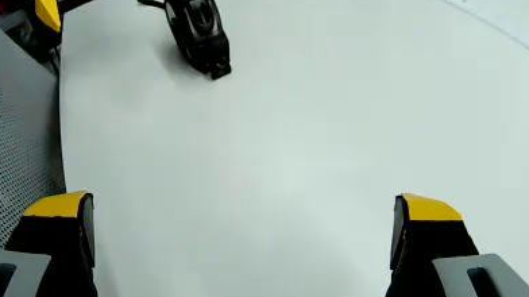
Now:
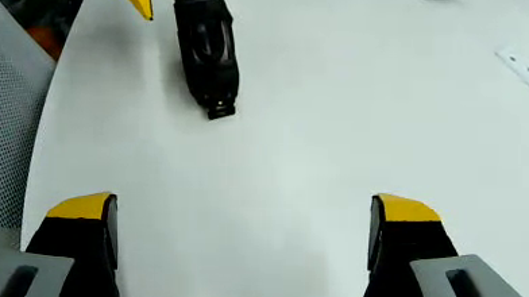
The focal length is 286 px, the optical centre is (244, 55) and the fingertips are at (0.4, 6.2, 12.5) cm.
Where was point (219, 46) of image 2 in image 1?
[210, 19]
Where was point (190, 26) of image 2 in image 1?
[184, 7]
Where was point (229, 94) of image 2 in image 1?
[223, 58]
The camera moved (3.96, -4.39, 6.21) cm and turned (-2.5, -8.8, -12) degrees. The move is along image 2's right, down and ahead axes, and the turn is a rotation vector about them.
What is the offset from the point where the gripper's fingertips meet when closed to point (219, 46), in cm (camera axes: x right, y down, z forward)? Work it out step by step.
Same point in image 1: (210, 19)
Lens distortion: small
Corrected for the turn = (210, 19) rotated by (2.5, 8.8, 12) degrees = (263, 5)
Shift in x = 263 - 219 = 44 px
Pixels from centre = 263 - 244 = 19 px
Depth = (focal length * move right - pixels from centre * move ahead) / shift = (286 * 3.96 - 19 * 6.21) / 44 = (1132.56 - 117.99) / 44 = 1014.57 / 44 = 23.1 cm
Right of the camera = (x - centre x) * depth / focal length = (219 - 244) * 23.1 / 286 = -2.0 cm
Down from the camera = (y - centre y) * depth / focal length = (46 - 55) * 23.1 / 286 = -0.7 cm
Offset = (right, down, depth) - fingertips = (-2.0, -0.7, 23.1) - (0.4, 6.2, 12.5) = (-2.4, -6.9, 10.6) cm
Would the fingertips close on that exact spot? no
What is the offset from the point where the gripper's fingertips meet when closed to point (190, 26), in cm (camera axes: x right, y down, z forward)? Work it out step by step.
Same point in image 1: (184, 7)
Lens distortion: small
Corrected for the turn = (184, 7) rotated by (2.5, 8.8, 12) degrees = (241, -12)
Shift in x = 241 - 190 = 51 px
Pixels from centre = 241 - 244 = -3 px
Depth = (focal length * move right - pixels from centre * move ahead) / shift = (286 * 3.96 - (-3) * 6.21) / 51 = (1132.56 - (-18.63)) / 51 = 1151.19 / 51 = 22.6 cm
Right of the camera = (x - centre x) * depth / focal length = (190 - 244) * 22.6 / 286 = -4.3 cm
Down from the camera = (y - centre y) * depth / focal length = (26 - 55) * 22.6 / 286 = -2.3 cm
Offset = (right, down, depth) - fingertips = (-4.3, -2.3, 22.6) - (0.4, 6.2, 12.5) = (-4.7, -8.5, 10.1) cm
Would the fingertips close on that exact spot? no
